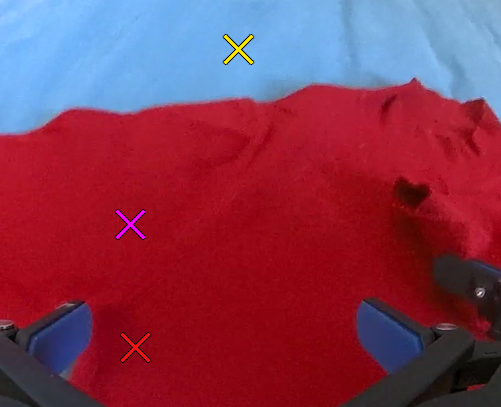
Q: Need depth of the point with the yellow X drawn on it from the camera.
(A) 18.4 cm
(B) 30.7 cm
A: (B) 30.7 cm
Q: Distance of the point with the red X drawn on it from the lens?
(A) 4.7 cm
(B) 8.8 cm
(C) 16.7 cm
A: (C) 16.7 cm
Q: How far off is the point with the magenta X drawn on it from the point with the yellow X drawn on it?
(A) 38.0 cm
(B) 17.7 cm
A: (B) 17.7 cm
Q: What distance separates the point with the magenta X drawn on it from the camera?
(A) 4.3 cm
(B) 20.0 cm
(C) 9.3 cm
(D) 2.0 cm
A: (B) 20.0 cm
